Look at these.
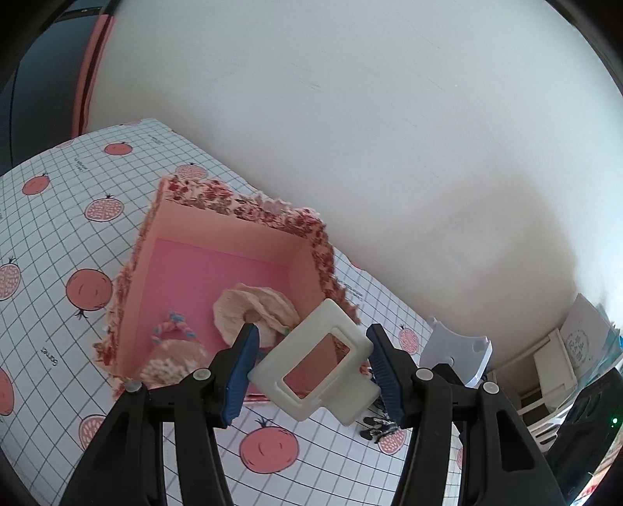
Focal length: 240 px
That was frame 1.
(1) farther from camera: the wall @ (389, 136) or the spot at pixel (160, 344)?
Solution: That's the wall @ (389, 136).
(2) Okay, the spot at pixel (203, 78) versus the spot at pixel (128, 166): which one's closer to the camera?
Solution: It's the spot at pixel (128, 166).
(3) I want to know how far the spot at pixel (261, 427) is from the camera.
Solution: It's about 223 mm away.
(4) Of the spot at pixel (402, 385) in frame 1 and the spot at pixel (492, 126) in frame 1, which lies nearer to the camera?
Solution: Looks like the spot at pixel (402, 385) in frame 1.
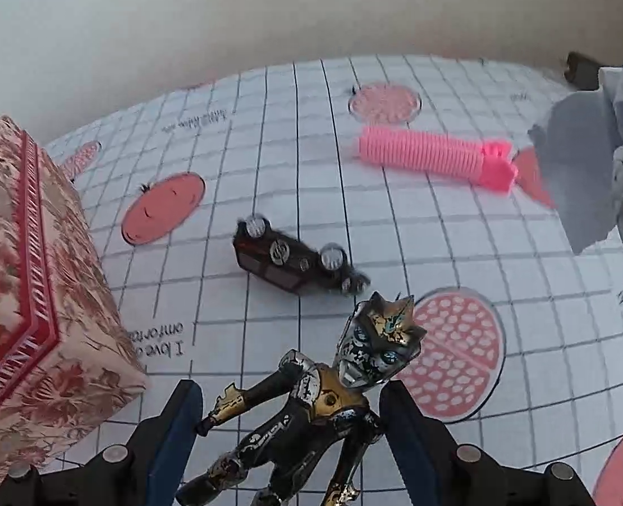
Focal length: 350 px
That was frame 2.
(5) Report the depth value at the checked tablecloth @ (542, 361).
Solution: I'd estimate 148 mm.
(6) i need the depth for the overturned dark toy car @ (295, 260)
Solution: Roughly 163 mm from the viewpoint.
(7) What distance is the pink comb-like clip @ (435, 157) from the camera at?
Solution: About 215 mm from the camera.
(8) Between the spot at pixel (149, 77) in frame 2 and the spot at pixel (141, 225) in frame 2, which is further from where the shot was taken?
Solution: The spot at pixel (149, 77) in frame 2.
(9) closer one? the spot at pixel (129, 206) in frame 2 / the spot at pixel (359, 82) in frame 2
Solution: The spot at pixel (129, 206) in frame 2, I think.
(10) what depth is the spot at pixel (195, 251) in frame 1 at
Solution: Estimated at 318 mm.
